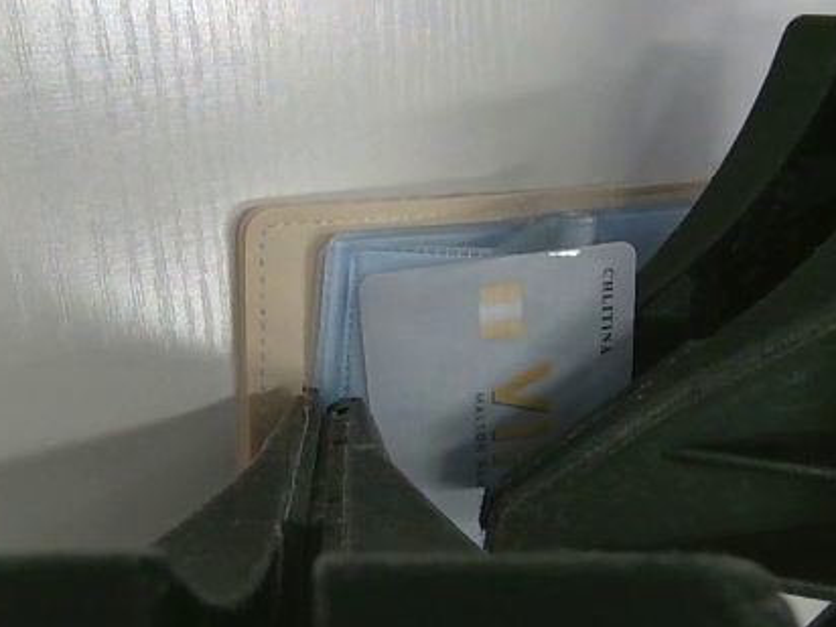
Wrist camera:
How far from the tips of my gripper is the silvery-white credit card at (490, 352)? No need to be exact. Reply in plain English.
The gap from the gripper tips to the silvery-white credit card at (490, 352) is around 31 millimeters.
